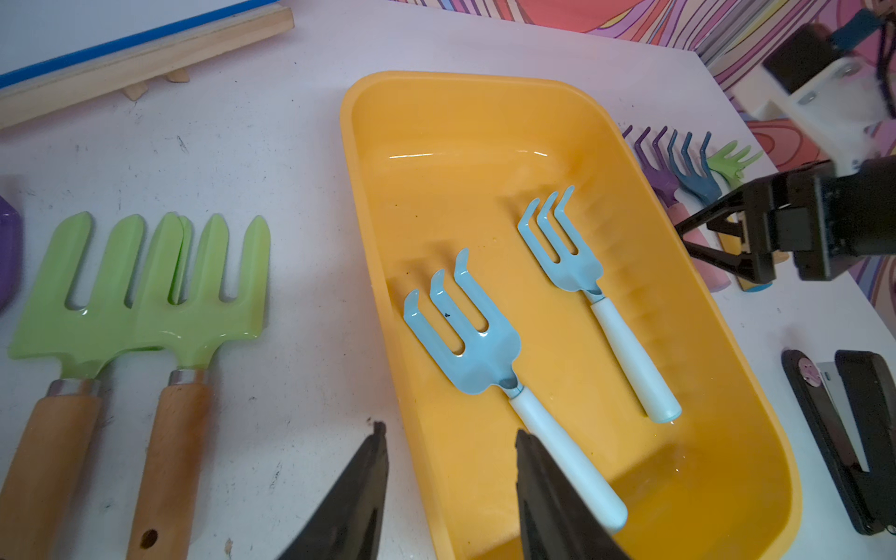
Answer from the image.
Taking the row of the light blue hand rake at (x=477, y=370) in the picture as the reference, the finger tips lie below it.
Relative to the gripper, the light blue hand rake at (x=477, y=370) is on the right.
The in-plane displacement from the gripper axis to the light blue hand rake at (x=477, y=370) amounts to 0.02 m right and 0.08 m down.
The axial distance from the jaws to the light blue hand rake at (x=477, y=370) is 0.12 m.
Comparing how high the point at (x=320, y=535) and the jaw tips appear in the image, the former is lower.
